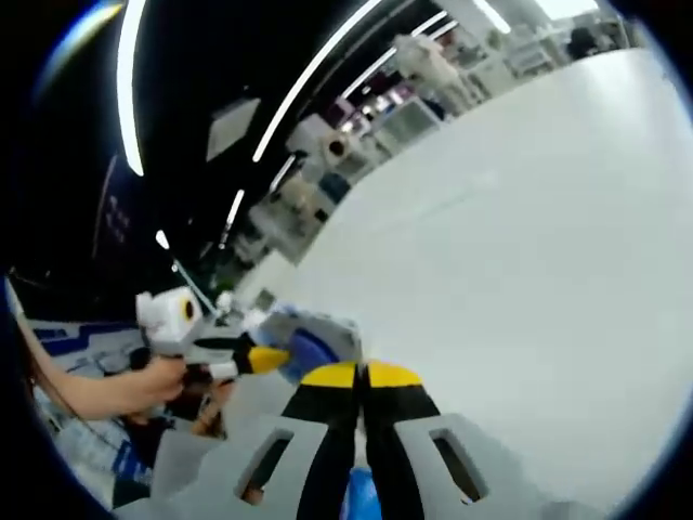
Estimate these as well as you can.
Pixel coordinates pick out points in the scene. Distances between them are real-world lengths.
- point column 548, row 232 → point column 514, row 343 length: 0.123 m
- point column 396, row 236 depth value: 0.432 m
- point column 445, row 215 observed depth: 0.353 m
- farther object (point column 536, row 375 | point column 315, row 382): point column 536, row 375
